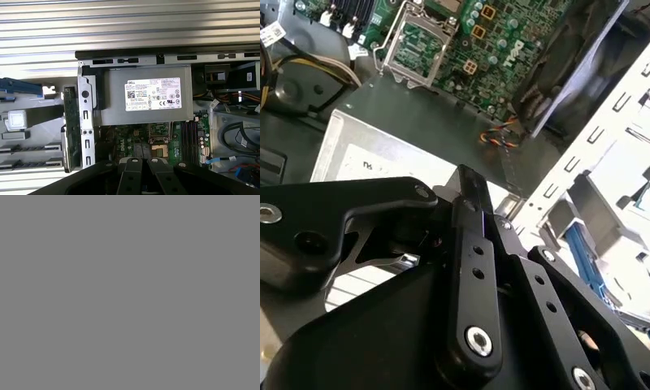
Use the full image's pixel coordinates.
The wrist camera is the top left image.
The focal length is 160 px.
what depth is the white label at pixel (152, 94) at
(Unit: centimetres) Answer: It's roughly 22.3 cm from the lens.
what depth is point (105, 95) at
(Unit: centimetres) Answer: It's roughly 22.2 cm from the lens.
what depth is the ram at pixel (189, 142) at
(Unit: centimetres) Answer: It's roughly 36.4 cm from the lens.
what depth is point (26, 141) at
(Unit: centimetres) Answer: It's roughly 37.1 cm from the lens.
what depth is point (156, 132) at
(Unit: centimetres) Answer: It's roughly 36.7 cm from the lens.
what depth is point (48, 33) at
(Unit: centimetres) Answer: It's roughly 37.6 cm from the lens.
